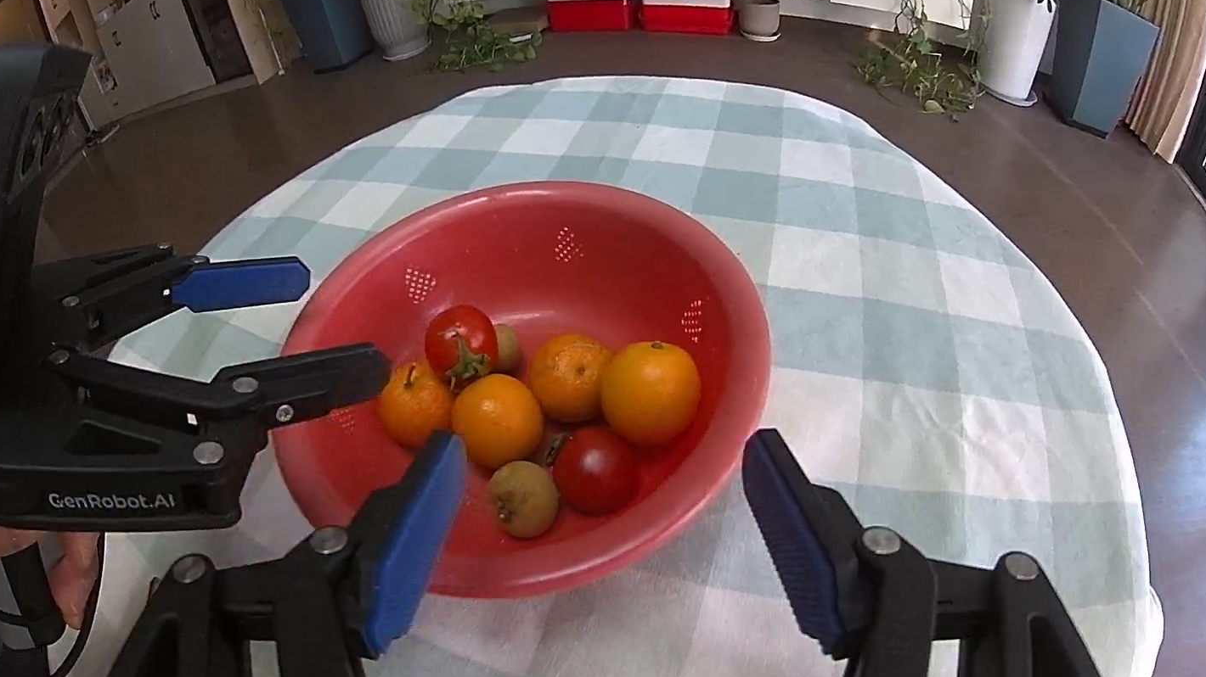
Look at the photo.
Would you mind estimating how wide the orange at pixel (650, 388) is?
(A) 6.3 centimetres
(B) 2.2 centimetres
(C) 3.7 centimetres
(C) 3.7 centimetres
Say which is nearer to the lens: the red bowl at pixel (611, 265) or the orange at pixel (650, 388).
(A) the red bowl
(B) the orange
(B) the orange
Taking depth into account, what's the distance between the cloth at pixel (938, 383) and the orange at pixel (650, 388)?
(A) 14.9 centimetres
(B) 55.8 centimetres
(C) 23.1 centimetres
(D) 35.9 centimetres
(A) 14.9 centimetres
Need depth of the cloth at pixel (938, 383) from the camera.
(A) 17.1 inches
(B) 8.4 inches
(B) 8.4 inches
